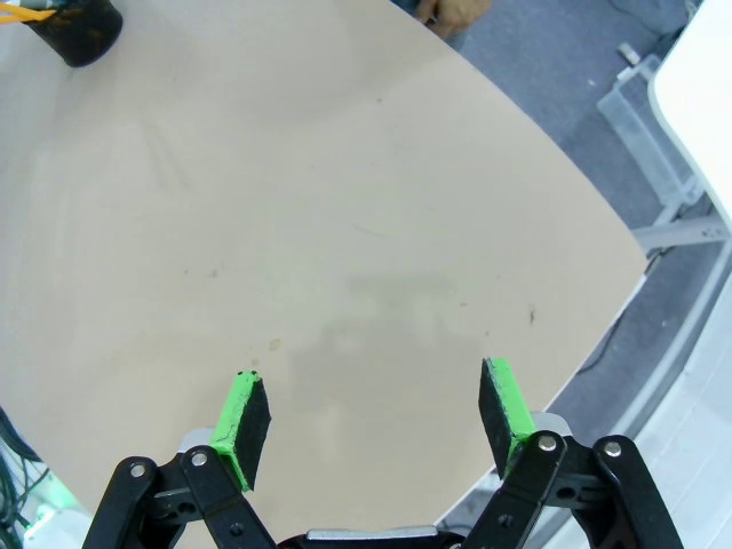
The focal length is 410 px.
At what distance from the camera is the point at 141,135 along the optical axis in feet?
1.08

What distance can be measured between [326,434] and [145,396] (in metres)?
0.17

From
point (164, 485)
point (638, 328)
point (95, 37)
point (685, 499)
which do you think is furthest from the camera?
point (638, 328)

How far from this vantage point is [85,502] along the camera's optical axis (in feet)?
1.04

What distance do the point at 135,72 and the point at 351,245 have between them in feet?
0.92

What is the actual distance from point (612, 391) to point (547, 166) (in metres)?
1.27

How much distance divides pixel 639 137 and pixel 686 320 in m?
0.76

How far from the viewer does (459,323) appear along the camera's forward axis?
34.7 cm

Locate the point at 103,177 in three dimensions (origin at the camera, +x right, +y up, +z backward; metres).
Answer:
(-0.247, 0.099, -0.326)

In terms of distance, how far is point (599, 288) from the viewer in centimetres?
35.7

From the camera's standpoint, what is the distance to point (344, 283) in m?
0.34

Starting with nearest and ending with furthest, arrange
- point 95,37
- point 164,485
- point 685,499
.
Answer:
point 164,485 → point 95,37 → point 685,499

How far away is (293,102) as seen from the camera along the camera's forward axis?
34.0cm

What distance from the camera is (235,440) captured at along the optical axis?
104 millimetres

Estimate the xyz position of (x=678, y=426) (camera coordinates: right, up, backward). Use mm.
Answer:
(1094, -502, -1098)

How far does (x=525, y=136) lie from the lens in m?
0.35

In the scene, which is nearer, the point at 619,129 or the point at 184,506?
the point at 184,506

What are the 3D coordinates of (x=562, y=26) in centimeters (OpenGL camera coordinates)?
(76.5, 100.4, -127.9)

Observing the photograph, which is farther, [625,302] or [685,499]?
[685,499]

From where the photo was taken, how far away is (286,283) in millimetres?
337

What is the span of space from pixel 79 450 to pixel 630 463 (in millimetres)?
441

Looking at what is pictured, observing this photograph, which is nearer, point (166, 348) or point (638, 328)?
point (166, 348)

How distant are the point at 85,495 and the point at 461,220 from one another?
464 millimetres
